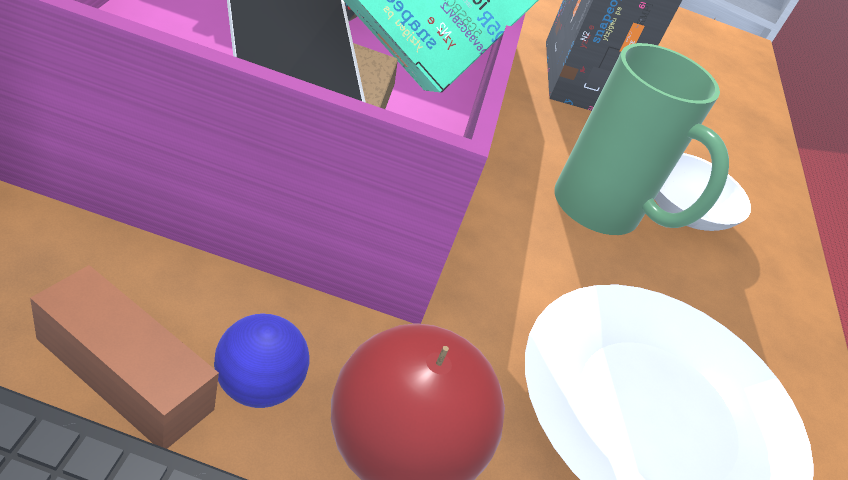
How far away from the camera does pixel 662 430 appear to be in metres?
0.396

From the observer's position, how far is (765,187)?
612 millimetres

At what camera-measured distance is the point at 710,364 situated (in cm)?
43.6

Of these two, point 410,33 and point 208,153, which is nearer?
point 208,153

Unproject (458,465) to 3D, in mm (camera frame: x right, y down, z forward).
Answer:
(14, 90, 297)

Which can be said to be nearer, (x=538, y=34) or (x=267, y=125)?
(x=267, y=125)

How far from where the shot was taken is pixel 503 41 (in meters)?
0.413

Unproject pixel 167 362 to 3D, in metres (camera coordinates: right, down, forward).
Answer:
(-0.110, 0.053, 0.319)

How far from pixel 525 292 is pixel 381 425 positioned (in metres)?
0.181

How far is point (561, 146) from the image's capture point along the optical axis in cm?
57.7

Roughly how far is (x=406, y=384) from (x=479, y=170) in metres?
0.102

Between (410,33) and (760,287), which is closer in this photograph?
(410,33)

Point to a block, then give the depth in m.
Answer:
[125,356], 0.316 m

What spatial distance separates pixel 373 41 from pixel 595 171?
0.754 ft

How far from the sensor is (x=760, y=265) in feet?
1.748

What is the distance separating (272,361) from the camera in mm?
323

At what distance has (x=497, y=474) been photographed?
356mm

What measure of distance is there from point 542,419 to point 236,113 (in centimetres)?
20.8

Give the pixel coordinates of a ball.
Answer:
(261,360)
